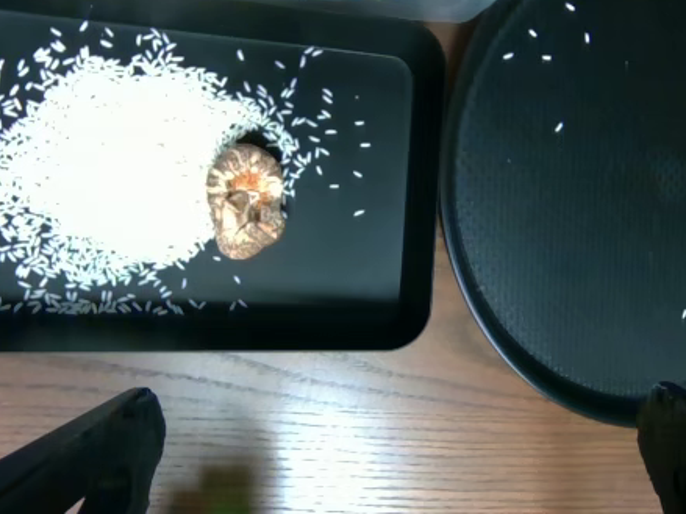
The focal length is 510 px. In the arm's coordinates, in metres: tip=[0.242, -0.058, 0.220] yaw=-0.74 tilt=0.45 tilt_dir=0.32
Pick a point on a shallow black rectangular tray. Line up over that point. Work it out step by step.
Shallow black rectangular tray: at (338, 285)
Going straight down, the gripper lands at: (317, 261)
Gap right in the picture ≈ 0.013 m
Gap up in the picture ≈ -0.015 m
Picture right, in the arm's axes = (cos(yaw), sin(yaw)) = (cos(-0.74), sin(-0.74)) = (0.738, -0.674)
Picture up, in the arm's axes = (-sin(yaw), cos(yaw)) = (0.674, 0.738)
Move = gap right * picture right + gap up * picture up = 0.013 * (0.738, -0.674) + (-0.015) * (0.674, 0.738) = (-0.001, -0.020) m
Goal = tip + move = (0.242, -0.058) + (-0.001, -0.020) = (0.241, -0.078) m
Distance to move = sqrt((-0.001)^2 + (-0.020)^2) = 0.02002 m
Already lined up (within 0.02 m)? 0.02002 >= 0.02, so no
